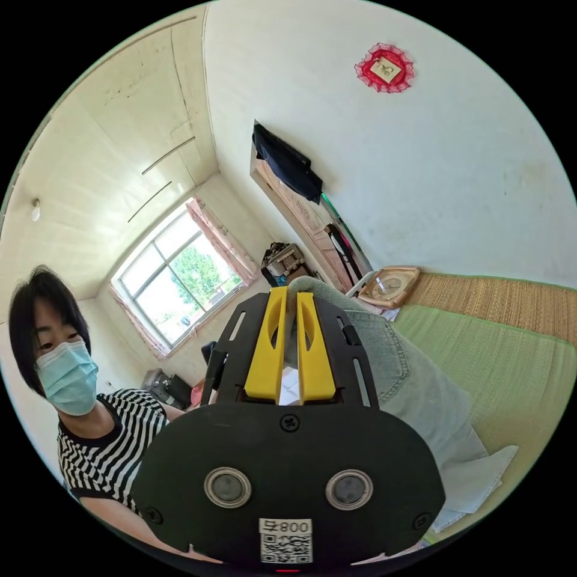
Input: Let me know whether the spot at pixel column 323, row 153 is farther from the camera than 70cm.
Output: Yes.
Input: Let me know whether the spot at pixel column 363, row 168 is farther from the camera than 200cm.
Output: No.
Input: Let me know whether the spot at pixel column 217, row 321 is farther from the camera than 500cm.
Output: No.
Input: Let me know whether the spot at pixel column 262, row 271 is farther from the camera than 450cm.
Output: No.
